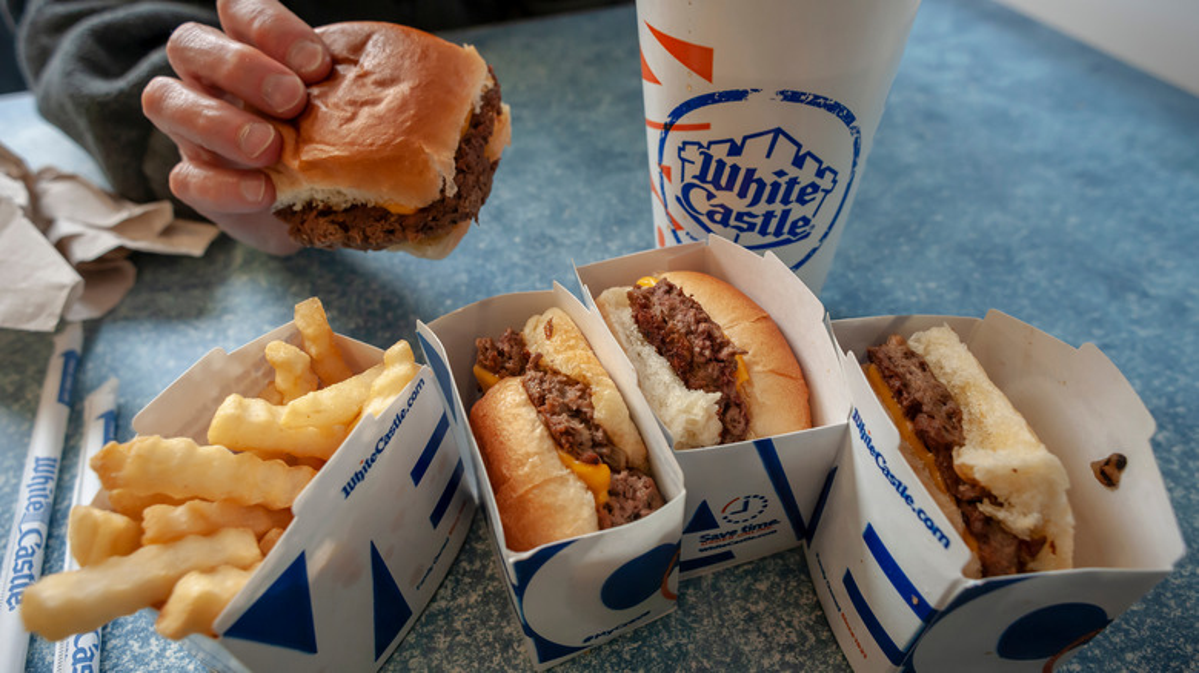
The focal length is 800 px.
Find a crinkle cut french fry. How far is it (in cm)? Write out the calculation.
Pixel: (126, 581)
Edges: (22, 618), (255, 538)
Apparent span = √((255 - 22)² + (618 - 538)²) = 246 px
True span ≈ 5.5 cm
Distance = focal length · true span / apparent span = 800 · 5.5 / 246 = 17.9 cm
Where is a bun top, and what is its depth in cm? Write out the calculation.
Pixel: (1003, 452)
Edges: (932, 329), (1070, 566)
Apparent span = √((1070 - 932)² + (566 - 329)²) = 274 px
True span ≈ 7.0 cm
Distance = focal length · true span / apparent span = 800 · 7.0 / 274 = 20.4 cm
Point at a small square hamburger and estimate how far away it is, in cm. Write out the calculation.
Pixel: (391, 145)
Edges: (314, 246), (464, 46)
Apparent span = √((464 - 314)² + (246 - 46)²) = 250 px
True span ≈ 8.4 cm
Distance = focal length · true span / apparent span = 800 · 8.4 / 250 = 26.9 cm
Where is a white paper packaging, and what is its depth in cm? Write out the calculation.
Pixel: (584, 564)
Edges: (489, 300), (618, 635)
Apparent span = √((618 - 489)² + (635 - 300)²) = 359 px
True span ≈ 9.7 cm
Distance = focal length · true span / apparent span = 800 · 9.7 / 359 = 21.6 cm
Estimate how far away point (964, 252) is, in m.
0.364
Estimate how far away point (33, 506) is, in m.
0.268
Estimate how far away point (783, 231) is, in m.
0.282
